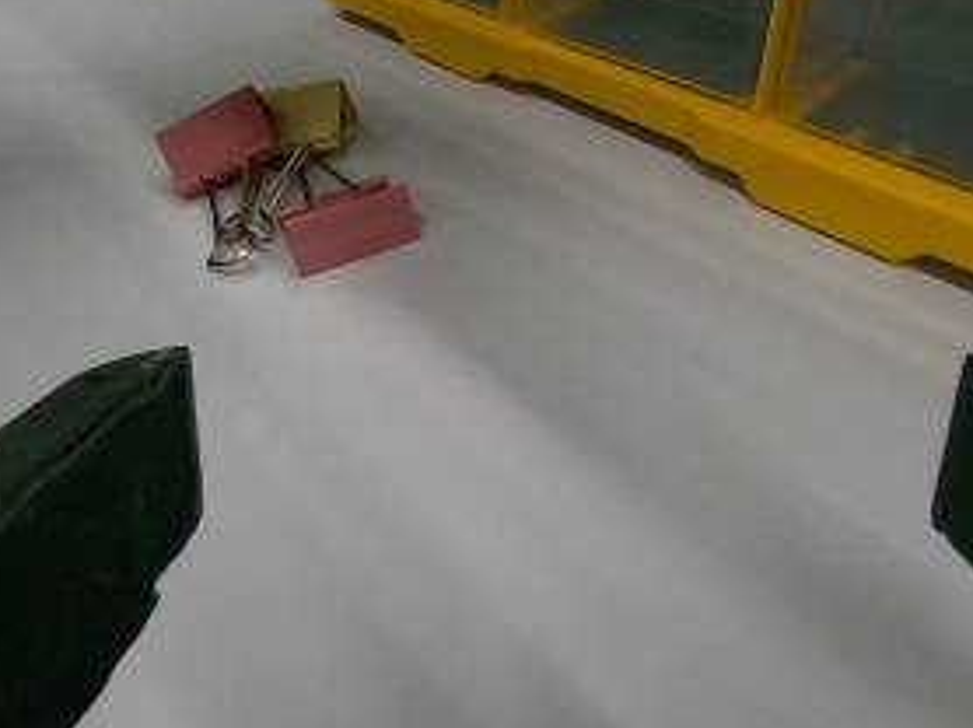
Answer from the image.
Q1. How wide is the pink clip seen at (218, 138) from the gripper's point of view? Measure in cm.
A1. Approximately 2.8 cm.

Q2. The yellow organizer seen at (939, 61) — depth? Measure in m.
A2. Approximately 0.207 m.

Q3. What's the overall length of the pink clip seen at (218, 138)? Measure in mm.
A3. Approximately 41 mm.

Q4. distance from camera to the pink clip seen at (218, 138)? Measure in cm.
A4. Approximately 27.8 cm.

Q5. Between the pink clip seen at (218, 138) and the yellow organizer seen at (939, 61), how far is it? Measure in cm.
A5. Approximately 23.3 cm.

